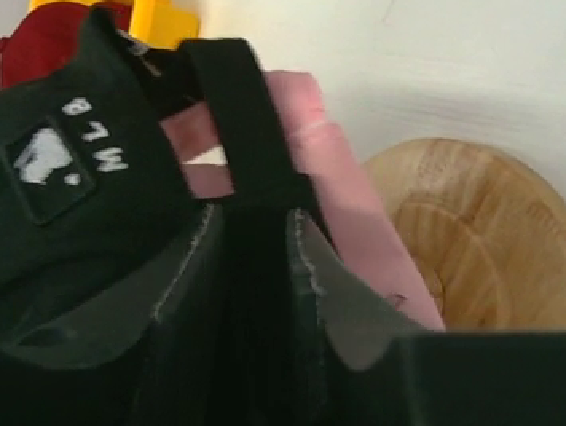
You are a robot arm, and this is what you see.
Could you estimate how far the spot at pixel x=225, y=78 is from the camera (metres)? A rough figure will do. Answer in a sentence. The spot at pixel x=225, y=78 is at a depth of 0.17 metres.
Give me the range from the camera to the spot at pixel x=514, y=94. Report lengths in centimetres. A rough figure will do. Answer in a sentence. In this image, the depth of the spot at pixel x=514, y=94 is roughly 30 centimetres.
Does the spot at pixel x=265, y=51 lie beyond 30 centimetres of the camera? yes
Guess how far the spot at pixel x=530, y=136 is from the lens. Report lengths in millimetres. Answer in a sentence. From where the picture was taken, the spot at pixel x=530, y=136 is about 290 millimetres away.
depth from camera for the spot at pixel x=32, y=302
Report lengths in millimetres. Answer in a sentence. The spot at pixel x=32, y=302 is at a depth of 139 millimetres.
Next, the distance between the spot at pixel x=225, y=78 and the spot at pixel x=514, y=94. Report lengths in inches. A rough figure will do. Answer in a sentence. The 3D distance between the spot at pixel x=225, y=78 and the spot at pixel x=514, y=94 comes to 7 inches.
